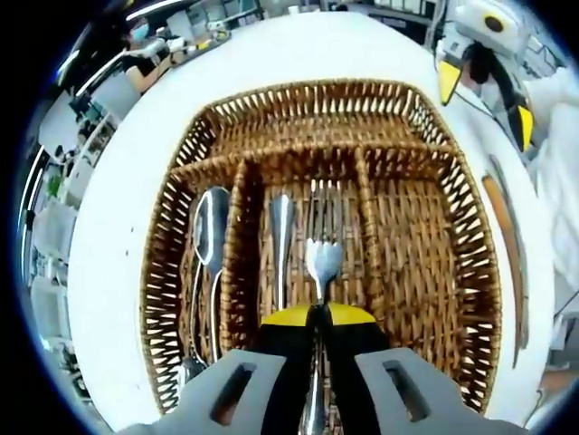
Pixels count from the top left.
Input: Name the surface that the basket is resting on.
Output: A white tabletop
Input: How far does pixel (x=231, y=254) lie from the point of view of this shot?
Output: About 4.1 inches
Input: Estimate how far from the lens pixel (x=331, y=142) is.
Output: About 4.7 inches
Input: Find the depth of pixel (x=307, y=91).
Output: About 6.5 inches
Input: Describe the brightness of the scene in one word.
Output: Bright
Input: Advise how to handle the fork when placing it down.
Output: Grip it firmly by the handle and lower it gently so it doesn't snag on the weave.
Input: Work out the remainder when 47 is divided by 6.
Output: The remainder is 5
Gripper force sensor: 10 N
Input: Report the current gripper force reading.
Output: 10 N
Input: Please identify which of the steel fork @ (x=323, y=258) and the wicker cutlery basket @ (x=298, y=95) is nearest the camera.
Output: The steel fork
